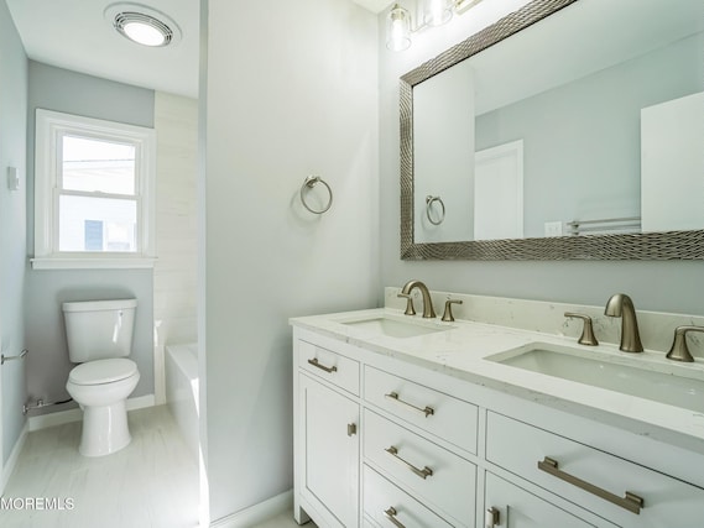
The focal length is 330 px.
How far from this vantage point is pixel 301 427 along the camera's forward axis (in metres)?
1.38

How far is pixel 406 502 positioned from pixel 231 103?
157 cm

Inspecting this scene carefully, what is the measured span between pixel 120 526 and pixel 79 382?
2.80ft

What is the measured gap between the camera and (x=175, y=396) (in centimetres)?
232

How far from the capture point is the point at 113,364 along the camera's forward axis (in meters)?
2.15

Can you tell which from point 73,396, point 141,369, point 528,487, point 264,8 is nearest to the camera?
point 528,487

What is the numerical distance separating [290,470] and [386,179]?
1553mm

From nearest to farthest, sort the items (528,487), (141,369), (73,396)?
(528,487)
(73,396)
(141,369)

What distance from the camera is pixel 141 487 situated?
65.9 inches

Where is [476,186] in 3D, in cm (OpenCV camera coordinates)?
(54, -34, 143)

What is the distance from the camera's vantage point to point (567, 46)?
1155 millimetres

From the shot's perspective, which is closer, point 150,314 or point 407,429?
point 407,429

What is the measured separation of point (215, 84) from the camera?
1335 mm

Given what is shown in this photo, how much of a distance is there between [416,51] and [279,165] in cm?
93

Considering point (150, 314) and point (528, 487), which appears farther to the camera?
point (150, 314)

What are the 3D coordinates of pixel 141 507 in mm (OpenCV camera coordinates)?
(-992, 1148, 1532)

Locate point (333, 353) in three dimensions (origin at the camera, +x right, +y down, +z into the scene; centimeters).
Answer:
(-7, 33, 120)

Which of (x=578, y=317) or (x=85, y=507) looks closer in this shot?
(x=578, y=317)

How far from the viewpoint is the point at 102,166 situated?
8.29 feet

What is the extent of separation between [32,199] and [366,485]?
2801mm

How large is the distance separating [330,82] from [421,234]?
2.97ft

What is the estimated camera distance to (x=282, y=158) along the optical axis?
1518 millimetres

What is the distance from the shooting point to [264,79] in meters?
1.46
